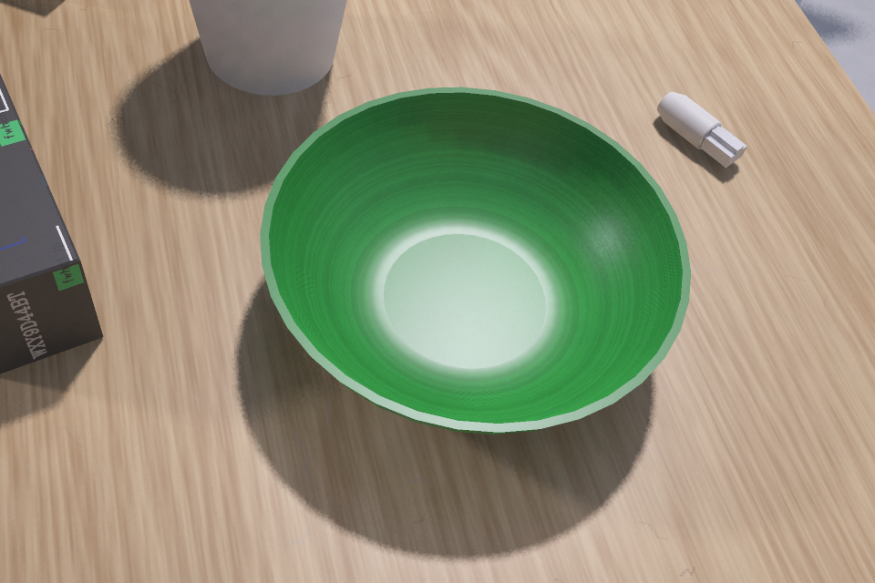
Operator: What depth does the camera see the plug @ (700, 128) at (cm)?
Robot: 43.8
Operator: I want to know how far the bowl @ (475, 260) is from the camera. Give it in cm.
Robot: 39.4
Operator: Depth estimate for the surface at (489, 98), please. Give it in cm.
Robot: 39.6
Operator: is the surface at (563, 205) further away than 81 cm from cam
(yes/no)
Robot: no
